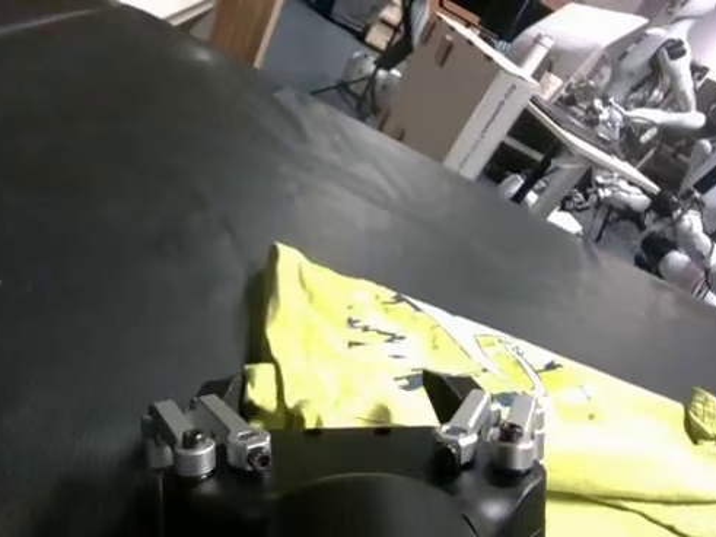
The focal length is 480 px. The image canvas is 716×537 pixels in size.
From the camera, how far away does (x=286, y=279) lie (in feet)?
0.89

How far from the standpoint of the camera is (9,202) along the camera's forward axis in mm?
233

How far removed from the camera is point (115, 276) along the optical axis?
0.23 metres

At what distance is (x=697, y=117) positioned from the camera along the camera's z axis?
7.937 ft

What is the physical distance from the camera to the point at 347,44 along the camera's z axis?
4962 millimetres

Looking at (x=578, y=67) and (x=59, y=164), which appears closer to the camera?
(x=59, y=164)

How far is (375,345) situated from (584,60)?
7.958ft

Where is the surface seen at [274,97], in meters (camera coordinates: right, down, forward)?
(-0.094, -0.191, 0.530)

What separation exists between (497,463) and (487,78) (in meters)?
1.20

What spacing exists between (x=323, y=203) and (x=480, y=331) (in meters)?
0.16

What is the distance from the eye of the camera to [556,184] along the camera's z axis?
1621 mm

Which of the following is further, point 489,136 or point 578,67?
point 578,67

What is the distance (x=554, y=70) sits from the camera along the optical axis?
2.41m

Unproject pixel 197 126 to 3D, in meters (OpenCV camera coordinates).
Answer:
(-0.136, -0.120, 0.395)

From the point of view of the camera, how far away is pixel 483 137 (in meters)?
1.25

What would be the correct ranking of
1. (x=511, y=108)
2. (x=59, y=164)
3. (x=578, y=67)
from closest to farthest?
(x=59, y=164), (x=511, y=108), (x=578, y=67)

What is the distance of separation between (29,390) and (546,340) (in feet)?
1.23

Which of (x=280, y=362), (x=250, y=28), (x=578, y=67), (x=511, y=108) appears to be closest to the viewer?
(x=280, y=362)

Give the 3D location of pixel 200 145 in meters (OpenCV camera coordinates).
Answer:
(-0.127, -0.099, 0.376)

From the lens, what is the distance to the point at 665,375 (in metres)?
0.48

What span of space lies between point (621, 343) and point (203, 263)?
421 mm

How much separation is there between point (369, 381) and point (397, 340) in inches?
1.84

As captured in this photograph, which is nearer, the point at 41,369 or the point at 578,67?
the point at 41,369
